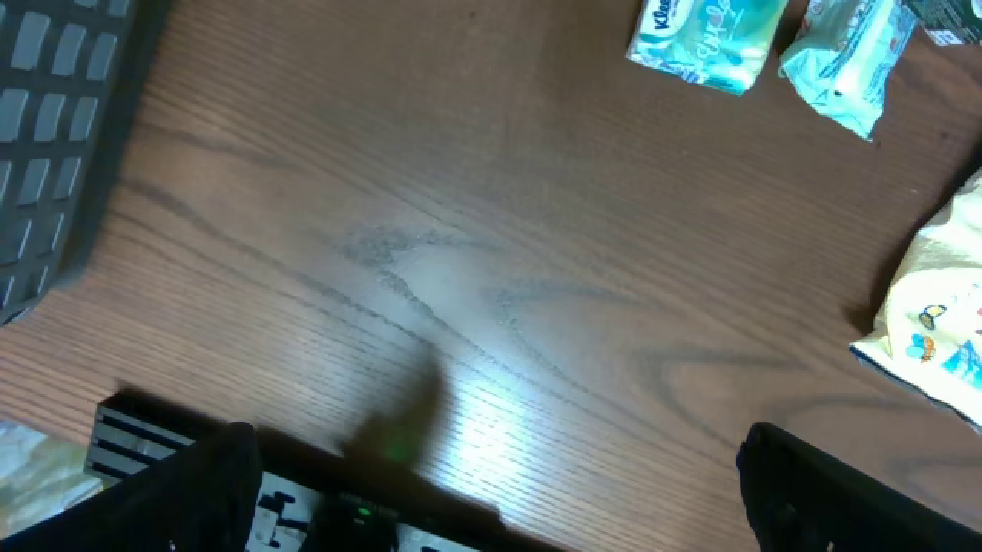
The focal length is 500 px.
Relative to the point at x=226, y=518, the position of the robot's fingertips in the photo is higher.
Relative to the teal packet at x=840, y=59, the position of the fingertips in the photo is lower.
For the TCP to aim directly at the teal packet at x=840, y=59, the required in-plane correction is 182 mm to the right and 61 mm up.
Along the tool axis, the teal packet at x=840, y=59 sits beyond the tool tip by 212 mm.
